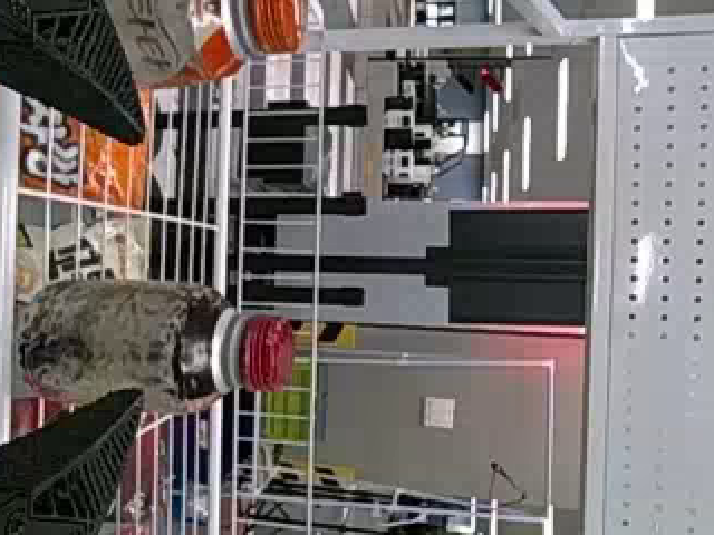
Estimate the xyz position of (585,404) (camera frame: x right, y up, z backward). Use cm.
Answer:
(19.9, -12.0, -42.7)

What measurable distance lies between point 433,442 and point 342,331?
0.60m

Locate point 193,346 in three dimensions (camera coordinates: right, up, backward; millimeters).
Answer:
(-74, -35, -213)

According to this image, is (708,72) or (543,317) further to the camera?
(543,317)

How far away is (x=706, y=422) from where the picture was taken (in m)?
0.41

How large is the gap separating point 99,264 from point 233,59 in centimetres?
30.7

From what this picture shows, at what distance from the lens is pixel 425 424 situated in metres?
2.05

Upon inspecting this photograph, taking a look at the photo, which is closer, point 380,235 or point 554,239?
point 554,239

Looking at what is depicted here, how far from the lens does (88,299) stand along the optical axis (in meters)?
0.22

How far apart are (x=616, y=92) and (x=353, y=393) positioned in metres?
1.84

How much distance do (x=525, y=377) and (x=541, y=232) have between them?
80.5cm

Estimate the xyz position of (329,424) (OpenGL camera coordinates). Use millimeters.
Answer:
(-125, -693, -2126)

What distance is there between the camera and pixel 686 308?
0.41 m

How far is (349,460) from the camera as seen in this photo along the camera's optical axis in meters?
2.11

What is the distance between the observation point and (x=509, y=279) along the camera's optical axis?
1304 mm

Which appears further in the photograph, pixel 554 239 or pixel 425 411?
pixel 425 411

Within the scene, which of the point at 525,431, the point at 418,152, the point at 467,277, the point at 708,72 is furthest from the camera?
the point at 418,152

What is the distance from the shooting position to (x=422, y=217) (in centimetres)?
202.6

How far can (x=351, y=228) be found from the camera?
207.2 cm

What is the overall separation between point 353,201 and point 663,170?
4.108 feet

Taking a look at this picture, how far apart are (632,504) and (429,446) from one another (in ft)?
5.64

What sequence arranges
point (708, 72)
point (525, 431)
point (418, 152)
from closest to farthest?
1. point (708, 72)
2. point (525, 431)
3. point (418, 152)

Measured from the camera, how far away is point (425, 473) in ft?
6.71
